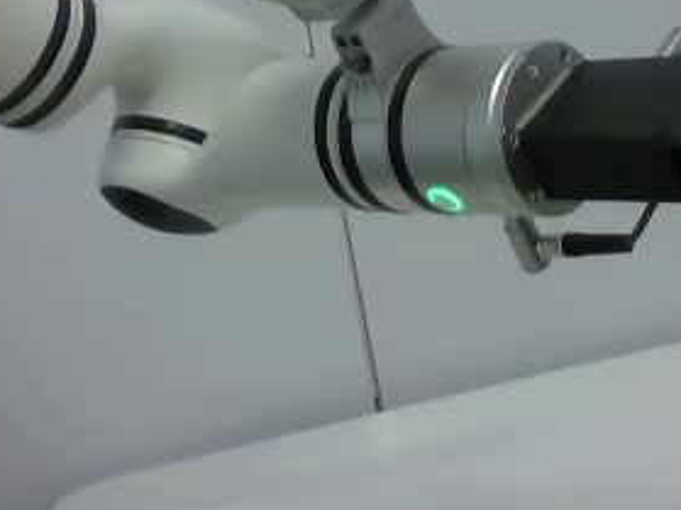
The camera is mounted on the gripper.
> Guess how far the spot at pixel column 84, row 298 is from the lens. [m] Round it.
0.84 m
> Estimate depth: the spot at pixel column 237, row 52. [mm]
576 mm
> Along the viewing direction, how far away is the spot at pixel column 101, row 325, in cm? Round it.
84 cm
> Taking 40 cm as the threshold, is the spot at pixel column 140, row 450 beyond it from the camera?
yep
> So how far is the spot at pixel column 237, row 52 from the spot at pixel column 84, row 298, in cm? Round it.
30 cm
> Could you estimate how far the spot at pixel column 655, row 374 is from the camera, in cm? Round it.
83 cm
